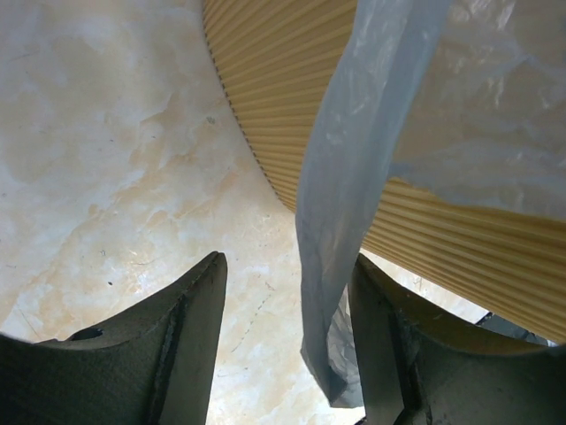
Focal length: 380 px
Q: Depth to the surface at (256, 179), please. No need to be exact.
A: 26 centimetres
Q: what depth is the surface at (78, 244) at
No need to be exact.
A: 22 centimetres
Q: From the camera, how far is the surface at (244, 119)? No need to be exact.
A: 24 centimetres
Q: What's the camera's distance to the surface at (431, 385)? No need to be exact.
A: 6 centimetres
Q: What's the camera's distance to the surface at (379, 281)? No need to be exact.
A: 11 centimetres
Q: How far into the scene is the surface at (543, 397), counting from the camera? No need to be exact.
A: 4 centimetres
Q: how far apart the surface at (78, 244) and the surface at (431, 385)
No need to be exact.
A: 21 centimetres
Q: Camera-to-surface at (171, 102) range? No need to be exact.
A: 23 centimetres
